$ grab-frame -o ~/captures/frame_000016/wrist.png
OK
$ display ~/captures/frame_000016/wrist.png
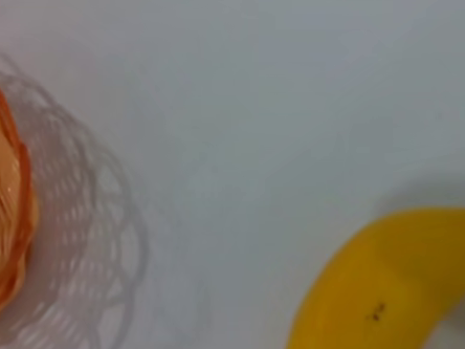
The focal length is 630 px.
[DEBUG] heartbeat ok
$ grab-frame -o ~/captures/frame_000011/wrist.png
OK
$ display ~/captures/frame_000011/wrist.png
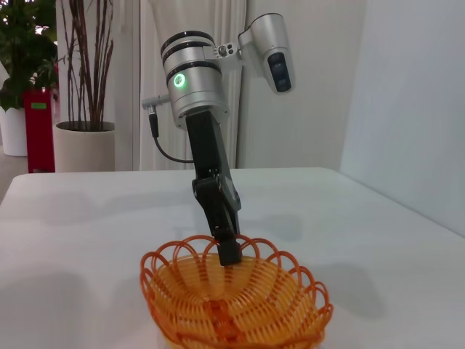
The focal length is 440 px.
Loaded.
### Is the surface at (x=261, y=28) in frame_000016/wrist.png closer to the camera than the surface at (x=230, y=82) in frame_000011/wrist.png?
Yes.

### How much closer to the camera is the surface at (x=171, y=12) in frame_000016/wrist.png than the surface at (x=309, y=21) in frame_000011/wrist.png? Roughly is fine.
953 mm.

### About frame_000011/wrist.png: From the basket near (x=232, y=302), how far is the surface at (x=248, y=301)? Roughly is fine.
About 13 mm.

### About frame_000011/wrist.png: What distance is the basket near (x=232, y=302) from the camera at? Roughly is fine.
About 373 mm.

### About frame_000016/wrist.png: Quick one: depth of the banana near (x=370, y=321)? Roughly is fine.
About 186 mm.

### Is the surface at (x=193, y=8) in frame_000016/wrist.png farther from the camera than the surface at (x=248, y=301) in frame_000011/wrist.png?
No.

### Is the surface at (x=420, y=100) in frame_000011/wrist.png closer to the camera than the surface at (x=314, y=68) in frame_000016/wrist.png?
No.

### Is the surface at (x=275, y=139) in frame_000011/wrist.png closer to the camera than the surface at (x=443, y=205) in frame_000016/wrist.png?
No.

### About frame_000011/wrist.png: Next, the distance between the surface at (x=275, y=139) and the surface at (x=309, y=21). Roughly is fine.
About 406 mm.

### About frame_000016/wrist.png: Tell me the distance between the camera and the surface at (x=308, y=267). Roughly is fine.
About 222 mm.

